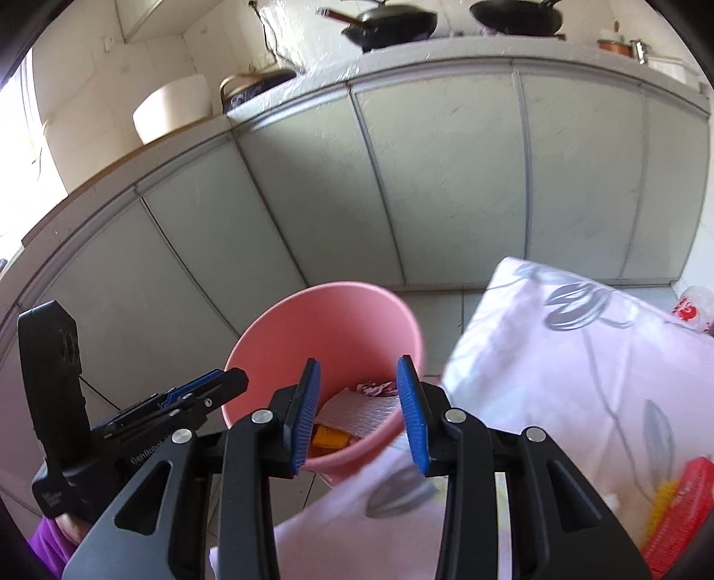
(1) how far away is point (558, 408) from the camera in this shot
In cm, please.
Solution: Point (558, 408) sits about 16.1 cm away.
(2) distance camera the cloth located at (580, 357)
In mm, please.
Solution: Close to 181 mm.
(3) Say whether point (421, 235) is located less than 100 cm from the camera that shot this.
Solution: Yes.
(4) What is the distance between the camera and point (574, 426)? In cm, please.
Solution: 14.4 cm, roughly.
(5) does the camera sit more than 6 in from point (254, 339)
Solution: Yes.
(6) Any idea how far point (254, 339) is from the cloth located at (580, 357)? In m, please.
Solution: Roughly 0.359 m.
